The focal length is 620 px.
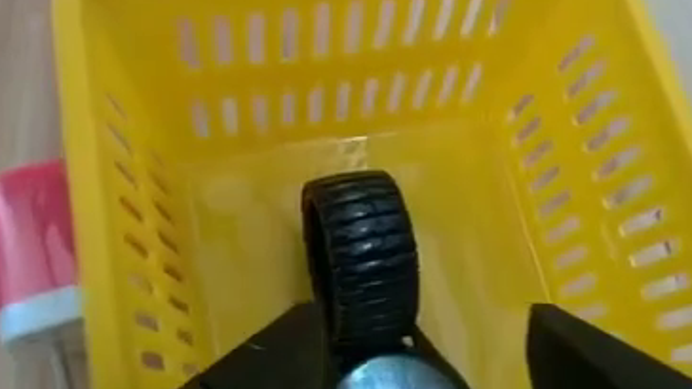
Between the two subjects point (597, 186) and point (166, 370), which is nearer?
point (166, 370)

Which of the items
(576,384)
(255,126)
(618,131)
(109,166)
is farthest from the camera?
(255,126)

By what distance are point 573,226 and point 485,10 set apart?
5.6 centimetres

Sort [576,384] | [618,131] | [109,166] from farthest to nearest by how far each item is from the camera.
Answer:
[618,131], [109,166], [576,384]

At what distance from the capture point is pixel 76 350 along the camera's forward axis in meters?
0.14

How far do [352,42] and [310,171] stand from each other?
38 mm

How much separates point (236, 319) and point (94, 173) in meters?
0.06

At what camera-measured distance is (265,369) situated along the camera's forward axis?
0.08m

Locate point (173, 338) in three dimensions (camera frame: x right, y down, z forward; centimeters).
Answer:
(-3.4, 2.8, 12.1)

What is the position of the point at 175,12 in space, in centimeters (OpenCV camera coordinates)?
(-3.3, -3.5, 12.2)

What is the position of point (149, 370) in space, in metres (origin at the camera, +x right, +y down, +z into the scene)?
(-0.032, 0.029, 0.101)

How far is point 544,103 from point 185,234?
9.5 cm

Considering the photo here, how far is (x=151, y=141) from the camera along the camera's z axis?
0.14 meters

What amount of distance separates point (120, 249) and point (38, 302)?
1.13 inches

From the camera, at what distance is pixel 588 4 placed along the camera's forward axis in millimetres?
135

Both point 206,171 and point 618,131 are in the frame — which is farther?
point 206,171

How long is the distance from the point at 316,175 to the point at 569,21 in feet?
0.24

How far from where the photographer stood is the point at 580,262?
0.15m

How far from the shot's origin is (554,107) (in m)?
0.15

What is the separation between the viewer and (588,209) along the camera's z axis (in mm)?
143

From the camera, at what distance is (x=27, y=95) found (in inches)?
6.52

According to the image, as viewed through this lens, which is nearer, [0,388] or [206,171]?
[0,388]

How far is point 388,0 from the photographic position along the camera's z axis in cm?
13.4
